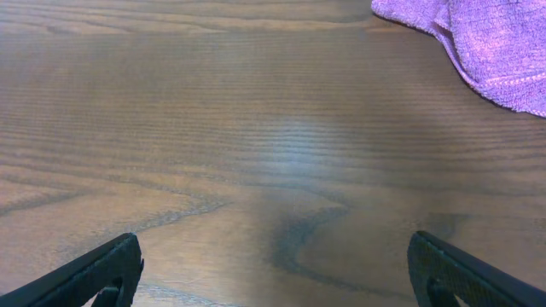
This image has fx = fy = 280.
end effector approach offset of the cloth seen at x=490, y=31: 15.0 cm.
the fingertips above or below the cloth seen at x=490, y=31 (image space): Below.
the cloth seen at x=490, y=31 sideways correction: 16.1 cm to the right.
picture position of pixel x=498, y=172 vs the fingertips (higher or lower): Higher.
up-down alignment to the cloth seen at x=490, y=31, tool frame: 6.9 cm up.
